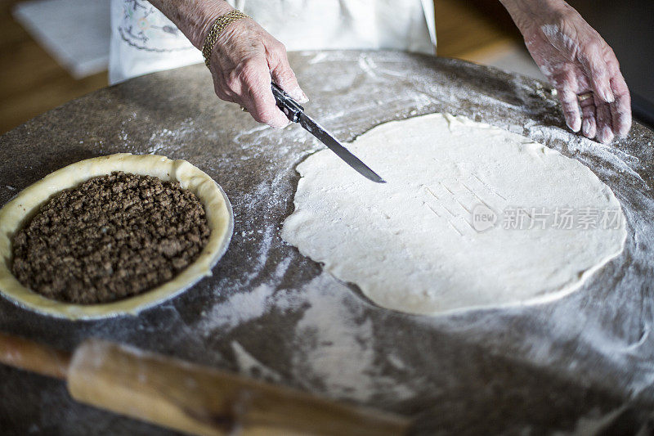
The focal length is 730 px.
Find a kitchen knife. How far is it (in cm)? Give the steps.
Pixel: (320, 132)
Edges: (271, 85), (385, 182)
Size in pixels = sqrt((385 - 271)^2 + (182 - 85)^2) = 150 px
Physical size ≈ 16.4 cm
Depth = focal length * physical size / size in pixels = 730 * 16.4 / 150 = 79.8 cm
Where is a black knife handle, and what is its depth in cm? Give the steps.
Pixel: (286, 103)
Edges: (271, 83), (297, 119)
Size in pixels = sqrt((297 - 271)^2 + (119 - 83)^2) = 44 px
Physical size ≈ 4.9 cm
Depth = focal length * physical size / size in pixels = 730 * 4.9 / 44 = 81.3 cm
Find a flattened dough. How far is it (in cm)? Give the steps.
Pixel: (449, 212)
Edges: (297, 209), (623, 226)
Size in pixels = sqrt((623 - 297)^2 + (226 - 209)^2) = 326 px
Physical size ≈ 34.4 cm
Depth = focal length * physical size / size in pixels = 730 * 34.4 / 326 = 77.0 cm
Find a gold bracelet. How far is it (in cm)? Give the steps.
Pixel: (218, 31)
Edges: (202, 55), (235, 9)
Size in pixels = sqrt((235 - 202)^2 + (55 - 9)^2) = 57 px
Physical size ≈ 6.5 cm
Depth = focal length * physical size / size in pixels = 730 * 6.5 / 57 = 83.2 cm
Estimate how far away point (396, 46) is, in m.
1.043
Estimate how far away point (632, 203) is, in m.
0.787
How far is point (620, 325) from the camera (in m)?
0.677
